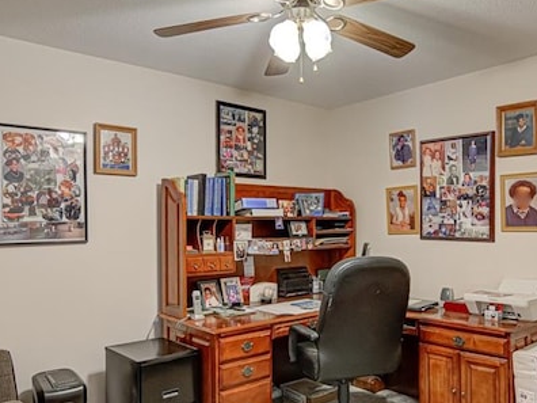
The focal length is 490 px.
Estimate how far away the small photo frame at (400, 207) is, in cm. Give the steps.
Edges: (401, 186), (403, 234)
Real size ≈ 39.3 cm
Size in pixels = √((403 - 401)² + (234 - 186)²) = 48 px
Distance = focal length · real size / size in pixels = 490 · 39.3 / 48 = 401.2 cm
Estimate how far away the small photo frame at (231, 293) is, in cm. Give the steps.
Edges: (229, 277), (233, 305)
Real size ≈ 20.7 cm
Size in pixels = √((233 - 229)² + (305 - 277)²) = 28 px
Distance = focal length · real size / size in pixels = 490 · 20.7 / 28 = 362.2 cm
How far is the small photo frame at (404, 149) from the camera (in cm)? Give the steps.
Edges: (403, 130), (403, 169)
Real size ≈ 31.2 cm
Size in pixels = 169 - 130 = 39 px
Distance = focal length · real size / size in pixels = 490 · 31.2 / 39 = 392.0 cm
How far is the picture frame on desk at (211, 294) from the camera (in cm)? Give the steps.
Edges: (207, 280), (213, 308)
Real size ≈ 20.0 cm
Size in pixels = √((213 - 207)² + (308 - 280)²) = 29 px
Distance = focal length · real size / size in pixels = 490 · 20.0 / 29 = 337.9 cm
